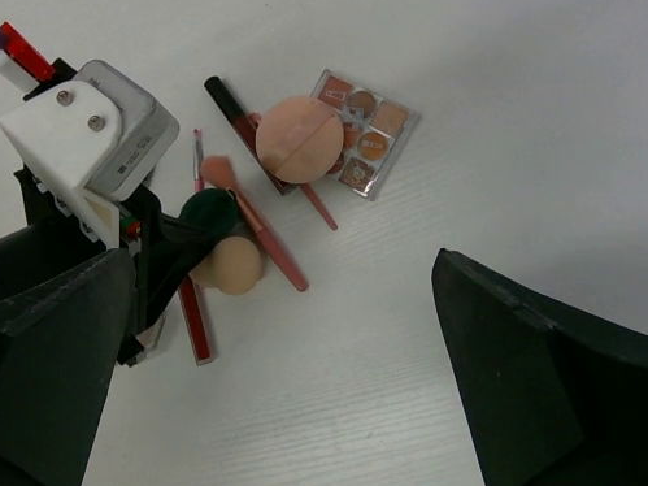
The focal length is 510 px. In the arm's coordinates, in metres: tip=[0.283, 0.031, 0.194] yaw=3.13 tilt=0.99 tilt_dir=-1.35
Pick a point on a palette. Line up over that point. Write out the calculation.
Palette: pixel (378, 125)
Where the gripper would land: (385, 246)
Gap right in the picture: about -0.002 m
Gap up in the picture: about 0.078 m
Picture right, in the arm's axes = (cos(yaw), sin(yaw)) = (cos(3.13), sin(3.13)) = (-1.000, 0.012)
Picture up, in the arm's axes = (-sin(yaw), cos(yaw)) = (-0.012, -1.000)
Move = gap right * picture right + gap up * picture up = -0.002 * (-1.000, 0.012) + 0.078 * (-0.012, -1.000) = (0.001, -0.078) m
Goal = tip + move = (0.283, 0.031) + (0.001, -0.078) = (0.284, -0.047) m
Length of the move = sqrt(0.001^2 + (-0.078)^2) = 0.078 m
Lined up already (within 0.02 m)? 0.078 >= 0.02, so no
